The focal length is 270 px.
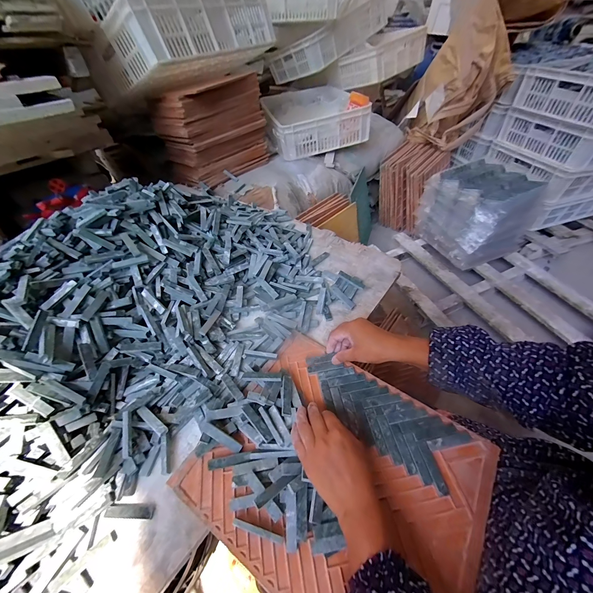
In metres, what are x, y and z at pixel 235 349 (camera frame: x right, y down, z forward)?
(-0.114, 0.098, 0.499)

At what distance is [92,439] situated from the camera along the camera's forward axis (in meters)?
0.386

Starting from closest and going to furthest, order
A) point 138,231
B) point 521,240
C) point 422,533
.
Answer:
point 422,533
point 138,231
point 521,240

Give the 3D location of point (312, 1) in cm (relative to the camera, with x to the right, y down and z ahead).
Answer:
(6.7, -125.2, 113.4)

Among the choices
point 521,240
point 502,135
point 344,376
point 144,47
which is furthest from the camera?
point 502,135

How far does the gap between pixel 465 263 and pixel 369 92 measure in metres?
1.903

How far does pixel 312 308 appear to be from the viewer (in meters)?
0.552

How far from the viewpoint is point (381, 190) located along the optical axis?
139.2 cm

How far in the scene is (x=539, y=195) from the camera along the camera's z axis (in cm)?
99.1

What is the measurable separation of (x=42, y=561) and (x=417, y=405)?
52.1cm

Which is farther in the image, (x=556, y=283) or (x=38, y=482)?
(x=556, y=283)

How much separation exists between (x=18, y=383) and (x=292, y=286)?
1.514 ft

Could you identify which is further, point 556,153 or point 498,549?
point 556,153

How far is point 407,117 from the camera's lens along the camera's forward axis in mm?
1535

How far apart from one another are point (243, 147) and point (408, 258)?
0.864 metres

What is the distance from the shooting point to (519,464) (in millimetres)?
368

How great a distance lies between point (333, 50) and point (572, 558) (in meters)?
1.822

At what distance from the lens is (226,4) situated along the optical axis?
2.611 ft

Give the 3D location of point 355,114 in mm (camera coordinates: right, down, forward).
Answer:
(246, -763, 1122)

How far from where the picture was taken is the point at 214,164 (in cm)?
98.6

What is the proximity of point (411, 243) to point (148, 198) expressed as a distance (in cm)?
111.6

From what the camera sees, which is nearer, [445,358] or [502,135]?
[445,358]

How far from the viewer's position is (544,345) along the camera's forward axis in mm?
337
